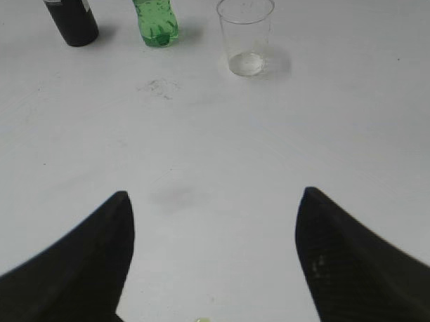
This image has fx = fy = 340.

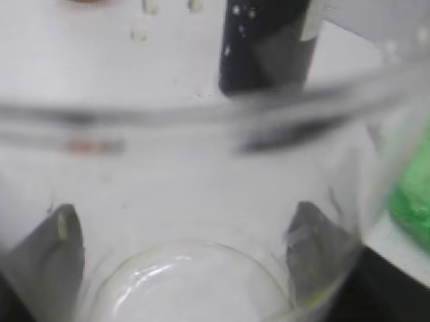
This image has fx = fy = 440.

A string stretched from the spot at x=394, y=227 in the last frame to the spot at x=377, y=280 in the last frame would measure 14.1 centimetres.
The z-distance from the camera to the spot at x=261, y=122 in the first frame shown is 43.4 centimetres.
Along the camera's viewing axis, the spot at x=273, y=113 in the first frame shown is 44.1 centimetres out.
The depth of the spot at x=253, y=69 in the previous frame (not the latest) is 48.2 centimetres.
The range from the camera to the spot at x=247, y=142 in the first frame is 41.8 centimetres.
